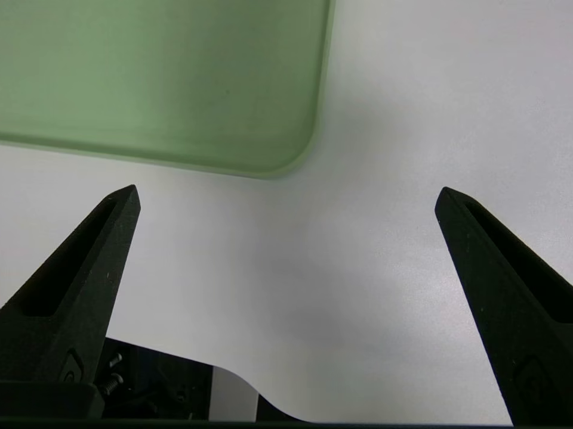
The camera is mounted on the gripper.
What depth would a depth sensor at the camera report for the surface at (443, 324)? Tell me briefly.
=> 241 mm from the camera.
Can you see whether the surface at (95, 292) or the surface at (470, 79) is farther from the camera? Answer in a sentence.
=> It's the surface at (470, 79).
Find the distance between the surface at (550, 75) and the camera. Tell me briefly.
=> Maybe 215 mm.
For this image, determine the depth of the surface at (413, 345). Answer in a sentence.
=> The surface at (413, 345) sits about 246 mm away.
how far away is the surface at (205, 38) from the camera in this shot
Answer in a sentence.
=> I'd estimate 239 mm.
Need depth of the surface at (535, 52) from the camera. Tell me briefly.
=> Looks like 215 mm.
